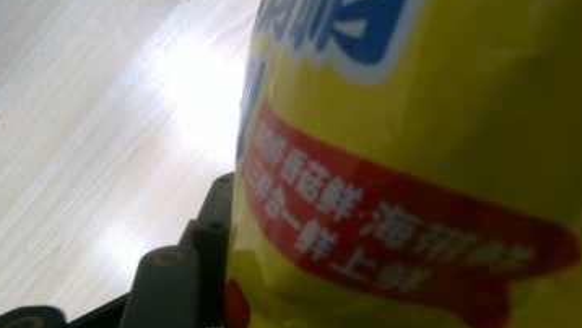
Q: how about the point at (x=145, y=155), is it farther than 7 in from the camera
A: Yes
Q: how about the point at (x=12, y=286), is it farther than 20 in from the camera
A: No
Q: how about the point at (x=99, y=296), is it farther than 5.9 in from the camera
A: Yes
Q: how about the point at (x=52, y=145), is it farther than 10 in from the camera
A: No
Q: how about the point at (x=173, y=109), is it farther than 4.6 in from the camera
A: Yes
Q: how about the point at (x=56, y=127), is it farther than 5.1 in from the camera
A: Yes
